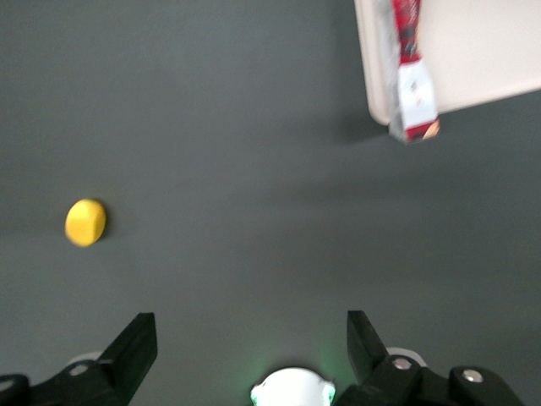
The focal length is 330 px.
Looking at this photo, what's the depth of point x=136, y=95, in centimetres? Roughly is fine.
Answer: 48 cm
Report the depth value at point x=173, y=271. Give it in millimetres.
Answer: 593 mm
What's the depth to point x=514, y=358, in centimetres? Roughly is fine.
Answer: 63 cm
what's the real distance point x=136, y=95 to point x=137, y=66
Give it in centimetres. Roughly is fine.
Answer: 4 cm
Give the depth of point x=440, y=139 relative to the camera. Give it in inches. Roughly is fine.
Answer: 19 in
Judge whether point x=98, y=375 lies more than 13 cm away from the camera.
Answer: Nope
